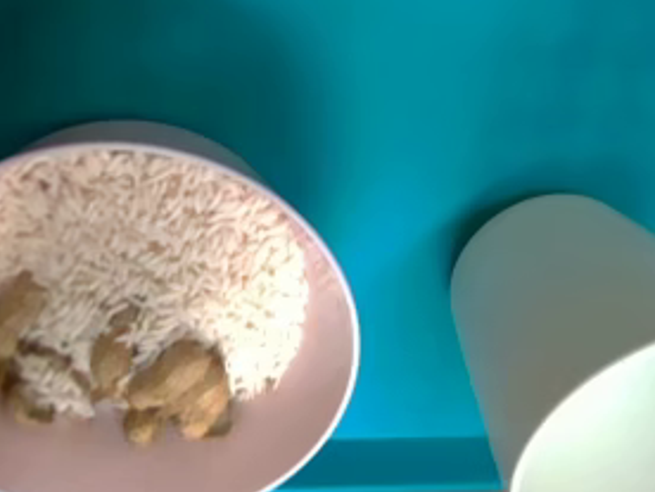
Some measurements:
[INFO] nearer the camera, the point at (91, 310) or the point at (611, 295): the point at (611, 295)
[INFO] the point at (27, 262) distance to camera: 20.5cm
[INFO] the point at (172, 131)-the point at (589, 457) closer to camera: the point at (172, 131)
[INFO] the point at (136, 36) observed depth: 19.6cm
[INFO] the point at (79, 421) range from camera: 22.5cm
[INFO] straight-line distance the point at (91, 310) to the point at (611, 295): 13.3cm
